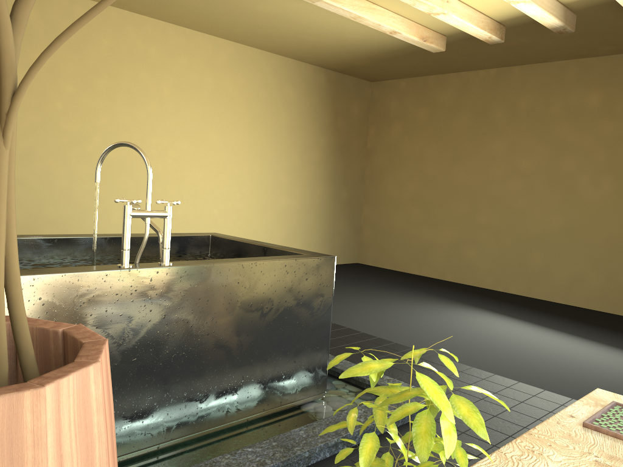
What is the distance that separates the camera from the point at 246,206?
649cm

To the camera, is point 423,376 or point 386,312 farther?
point 386,312

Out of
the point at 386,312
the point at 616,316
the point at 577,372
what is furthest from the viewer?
the point at 616,316

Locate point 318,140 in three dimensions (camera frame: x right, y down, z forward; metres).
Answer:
(0.09, -1.13, 7.22)

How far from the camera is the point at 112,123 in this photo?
17.2 feet

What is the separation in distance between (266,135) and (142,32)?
6.12 feet

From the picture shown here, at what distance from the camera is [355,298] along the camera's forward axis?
5398 millimetres

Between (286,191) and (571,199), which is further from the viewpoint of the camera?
(286,191)

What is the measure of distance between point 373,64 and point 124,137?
3.20 meters

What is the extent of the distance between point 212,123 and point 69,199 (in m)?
1.77

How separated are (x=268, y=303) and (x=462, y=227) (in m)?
4.87

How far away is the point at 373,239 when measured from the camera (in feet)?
25.7

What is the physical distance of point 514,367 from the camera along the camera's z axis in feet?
11.6

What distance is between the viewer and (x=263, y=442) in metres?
2.11

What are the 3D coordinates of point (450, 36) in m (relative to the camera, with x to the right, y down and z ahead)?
(1.37, -1.87, 5.33)

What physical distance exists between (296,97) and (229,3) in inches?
85.2

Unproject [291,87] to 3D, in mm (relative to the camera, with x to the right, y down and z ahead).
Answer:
(-257, -1731, 6790)

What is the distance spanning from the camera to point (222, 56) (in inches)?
238

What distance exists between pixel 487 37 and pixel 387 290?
109 inches

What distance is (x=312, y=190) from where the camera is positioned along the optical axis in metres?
7.24

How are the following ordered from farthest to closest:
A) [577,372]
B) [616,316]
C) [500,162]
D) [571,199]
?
[500,162] > [571,199] > [616,316] > [577,372]

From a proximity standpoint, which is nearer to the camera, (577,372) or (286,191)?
(577,372)

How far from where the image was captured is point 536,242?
614 centimetres
